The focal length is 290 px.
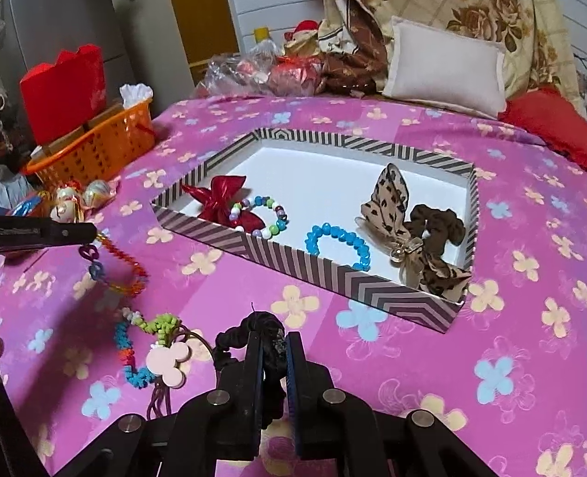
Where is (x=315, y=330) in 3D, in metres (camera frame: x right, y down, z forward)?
(0.017, 0.067, 0.204)

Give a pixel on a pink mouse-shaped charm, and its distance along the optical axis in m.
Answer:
[167, 363], 0.181 m

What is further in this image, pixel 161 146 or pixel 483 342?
pixel 161 146

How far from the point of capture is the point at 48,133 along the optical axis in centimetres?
38.7

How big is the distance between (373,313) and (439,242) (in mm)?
87

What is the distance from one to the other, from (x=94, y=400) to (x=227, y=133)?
541 millimetres

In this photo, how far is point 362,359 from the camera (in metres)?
0.181

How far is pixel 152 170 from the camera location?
1.603ft

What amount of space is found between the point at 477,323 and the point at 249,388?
7.68 inches

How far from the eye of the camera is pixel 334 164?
1.270ft

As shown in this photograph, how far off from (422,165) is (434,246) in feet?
0.525

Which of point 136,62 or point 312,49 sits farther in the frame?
point 136,62

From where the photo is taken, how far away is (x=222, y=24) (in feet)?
3.483

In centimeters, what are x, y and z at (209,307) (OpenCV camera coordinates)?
(-7.1, 5.8, 23.0)

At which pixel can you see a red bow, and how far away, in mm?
[218,200], 317 mm

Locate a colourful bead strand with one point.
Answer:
(125,347)

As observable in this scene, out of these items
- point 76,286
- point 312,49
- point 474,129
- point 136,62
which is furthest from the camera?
point 136,62

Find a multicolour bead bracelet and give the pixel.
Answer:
(279, 212)

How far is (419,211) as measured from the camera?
258 millimetres

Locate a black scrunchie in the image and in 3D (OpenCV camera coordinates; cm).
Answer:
[261, 321], at (-1.5, 3.8, 12.7)

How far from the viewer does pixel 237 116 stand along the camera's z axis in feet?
2.169

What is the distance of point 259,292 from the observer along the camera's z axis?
237mm

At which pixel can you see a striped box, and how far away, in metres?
[311, 263], 0.215 metres
